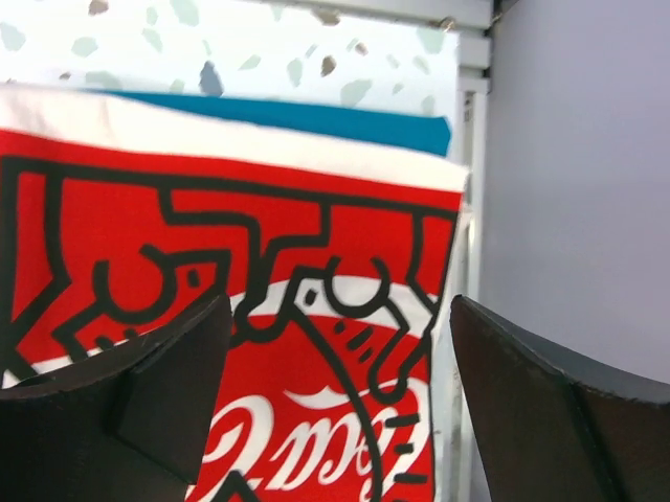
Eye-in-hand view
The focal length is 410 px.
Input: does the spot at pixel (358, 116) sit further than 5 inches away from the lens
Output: yes
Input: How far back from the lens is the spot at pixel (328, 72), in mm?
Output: approx. 265 millimetres
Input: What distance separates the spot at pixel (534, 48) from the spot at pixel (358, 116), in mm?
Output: approx. 138 millimetres
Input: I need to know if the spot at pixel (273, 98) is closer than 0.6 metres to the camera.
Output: yes
